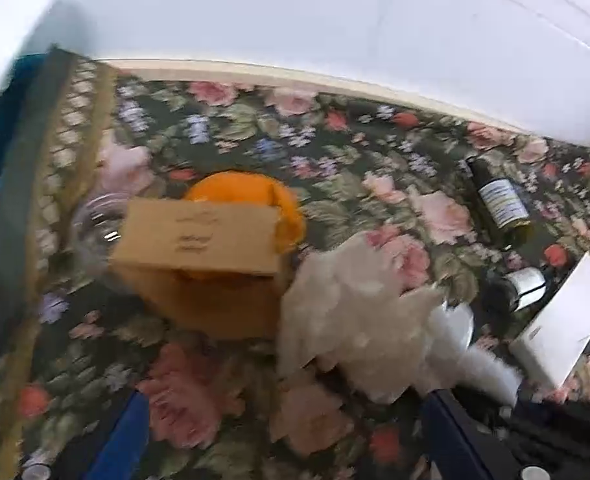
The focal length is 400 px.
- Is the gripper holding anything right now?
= Nothing visible between its fingers
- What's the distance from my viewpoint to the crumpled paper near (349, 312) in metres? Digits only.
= 0.177
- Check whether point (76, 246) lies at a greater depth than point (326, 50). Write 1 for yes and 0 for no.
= 0
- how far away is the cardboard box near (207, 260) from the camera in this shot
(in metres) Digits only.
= 0.167
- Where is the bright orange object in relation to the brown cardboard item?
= The orange object is right behind the brown cardboard item, partly hidden by it.
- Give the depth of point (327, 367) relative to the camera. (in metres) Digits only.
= 0.205
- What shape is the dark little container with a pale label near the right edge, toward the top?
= It is a narrow cylinder, like a small bottle.
